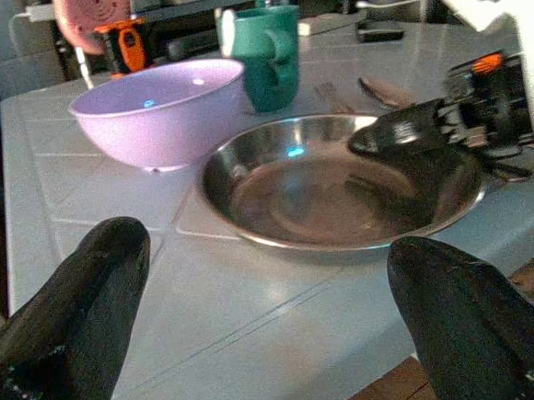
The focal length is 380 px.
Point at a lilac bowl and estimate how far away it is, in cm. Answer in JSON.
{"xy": [162, 117], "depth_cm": 25.5}
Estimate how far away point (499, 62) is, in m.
0.193
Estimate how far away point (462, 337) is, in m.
0.069
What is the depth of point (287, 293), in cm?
17.8
